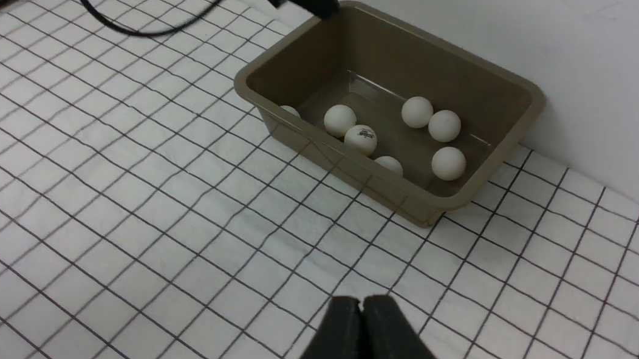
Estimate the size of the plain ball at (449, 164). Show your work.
Real size ~ 4.0 cm
Edges: (431, 164), (466, 164)
Apparent size = 466 - 431 = 35 px
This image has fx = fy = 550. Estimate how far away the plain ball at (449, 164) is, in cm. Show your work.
Distance from the camera = focal length * real size / apparent size = 550 * 4.0 / 35 = 62.9 cm
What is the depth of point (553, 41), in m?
0.606
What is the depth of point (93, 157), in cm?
68.0
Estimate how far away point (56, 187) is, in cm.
64.5
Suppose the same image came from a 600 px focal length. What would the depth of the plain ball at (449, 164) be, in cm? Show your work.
Distance from the camera = focal length * real size / apparent size = 600 * 4.0 / 35 = 68.6 cm
